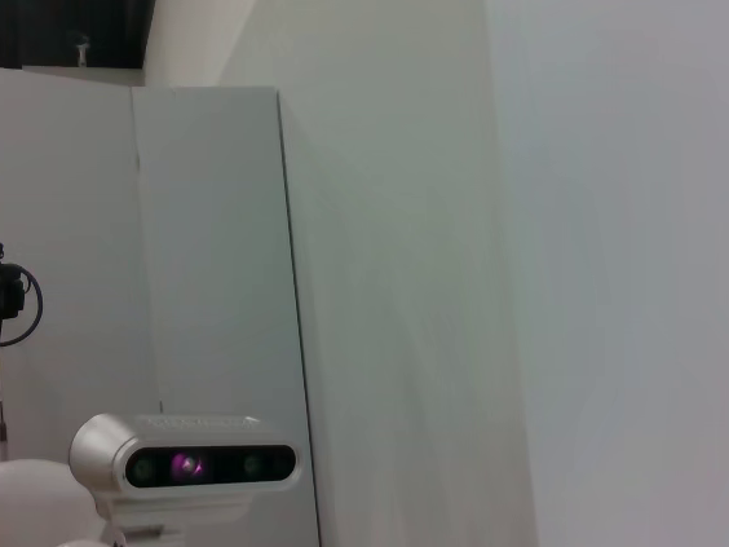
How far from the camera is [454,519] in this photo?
124.5 cm

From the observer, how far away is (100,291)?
5.872ft

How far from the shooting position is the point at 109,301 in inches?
70.64

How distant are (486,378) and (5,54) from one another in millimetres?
4277

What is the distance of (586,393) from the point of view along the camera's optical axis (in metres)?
0.690

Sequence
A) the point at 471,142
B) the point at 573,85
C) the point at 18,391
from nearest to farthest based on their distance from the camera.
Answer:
the point at 573,85, the point at 471,142, the point at 18,391

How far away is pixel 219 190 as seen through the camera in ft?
6.204

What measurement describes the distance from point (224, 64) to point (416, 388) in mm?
1528

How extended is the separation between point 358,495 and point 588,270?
109.0cm

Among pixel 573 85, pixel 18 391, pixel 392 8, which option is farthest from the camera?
pixel 18 391

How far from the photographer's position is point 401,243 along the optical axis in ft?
4.450

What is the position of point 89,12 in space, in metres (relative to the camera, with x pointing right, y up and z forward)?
(-1.562, 1.487, 4.571)

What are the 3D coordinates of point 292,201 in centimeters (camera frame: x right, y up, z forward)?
(-17.4, 17.6, 190.8)

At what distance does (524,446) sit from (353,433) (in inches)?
25.69

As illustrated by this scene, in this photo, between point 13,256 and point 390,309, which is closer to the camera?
point 390,309

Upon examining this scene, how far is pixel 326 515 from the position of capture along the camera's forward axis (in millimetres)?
1850

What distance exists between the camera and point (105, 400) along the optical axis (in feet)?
5.821

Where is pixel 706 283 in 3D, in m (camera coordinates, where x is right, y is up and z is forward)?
(0.241, -0.007, 0.550)

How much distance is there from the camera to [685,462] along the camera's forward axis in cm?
58.2

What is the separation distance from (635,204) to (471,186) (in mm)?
522

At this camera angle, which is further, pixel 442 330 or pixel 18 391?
pixel 18 391

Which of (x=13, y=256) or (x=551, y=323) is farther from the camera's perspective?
(x=13, y=256)

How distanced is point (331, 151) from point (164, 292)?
529 mm
